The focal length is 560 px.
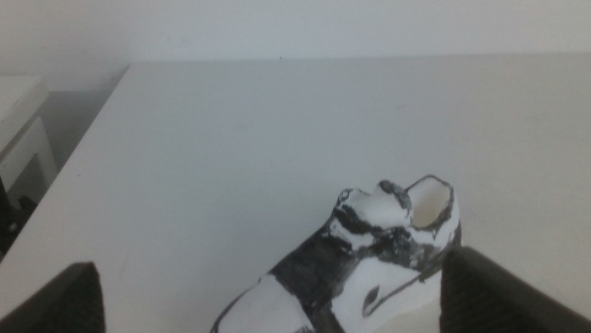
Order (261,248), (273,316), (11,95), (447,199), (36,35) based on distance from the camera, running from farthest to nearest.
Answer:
(36,35) > (11,95) > (261,248) > (447,199) > (273,316)

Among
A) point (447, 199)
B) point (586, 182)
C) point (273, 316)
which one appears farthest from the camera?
point (586, 182)

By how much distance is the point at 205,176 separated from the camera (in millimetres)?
449

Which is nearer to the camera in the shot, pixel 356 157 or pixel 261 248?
pixel 261 248

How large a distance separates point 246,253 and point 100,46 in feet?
1.279

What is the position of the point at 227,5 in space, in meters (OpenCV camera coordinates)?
(-0.075, -0.179, 0.610)

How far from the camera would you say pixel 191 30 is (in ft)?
2.057

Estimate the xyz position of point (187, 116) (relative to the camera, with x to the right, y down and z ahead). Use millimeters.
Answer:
(-106, -50, 541)

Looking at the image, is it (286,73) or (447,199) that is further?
(286,73)

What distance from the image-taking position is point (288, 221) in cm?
39.8

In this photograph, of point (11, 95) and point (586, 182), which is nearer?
point (586, 182)

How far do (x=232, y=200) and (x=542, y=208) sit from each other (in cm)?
22.0

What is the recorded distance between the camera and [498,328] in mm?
98

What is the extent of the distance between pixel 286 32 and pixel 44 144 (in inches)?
11.94

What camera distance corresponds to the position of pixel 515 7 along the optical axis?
1.975ft

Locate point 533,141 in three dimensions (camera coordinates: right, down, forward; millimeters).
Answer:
(199, -21, 483)

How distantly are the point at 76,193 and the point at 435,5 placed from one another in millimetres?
414

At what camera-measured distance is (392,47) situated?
0.631m

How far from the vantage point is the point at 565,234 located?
1.246ft

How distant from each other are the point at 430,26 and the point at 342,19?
96 mm

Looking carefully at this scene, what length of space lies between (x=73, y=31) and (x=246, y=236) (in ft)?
1.283

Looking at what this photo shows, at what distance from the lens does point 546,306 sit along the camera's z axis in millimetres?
94

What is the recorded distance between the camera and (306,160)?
46.6cm
